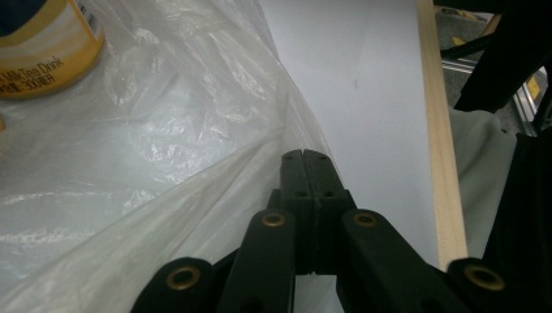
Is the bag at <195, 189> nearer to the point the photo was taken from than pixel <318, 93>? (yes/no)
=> Yes.
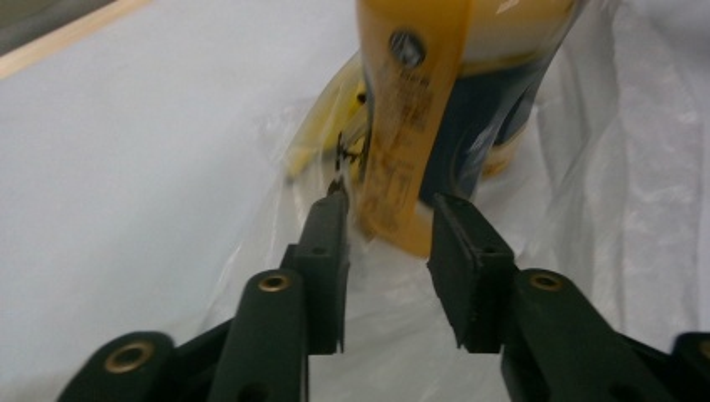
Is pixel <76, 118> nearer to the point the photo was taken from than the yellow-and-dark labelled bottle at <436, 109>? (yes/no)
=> No.
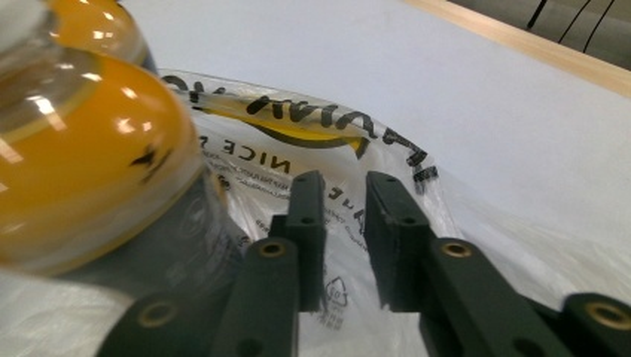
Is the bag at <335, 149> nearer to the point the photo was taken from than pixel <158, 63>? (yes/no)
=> Yes.
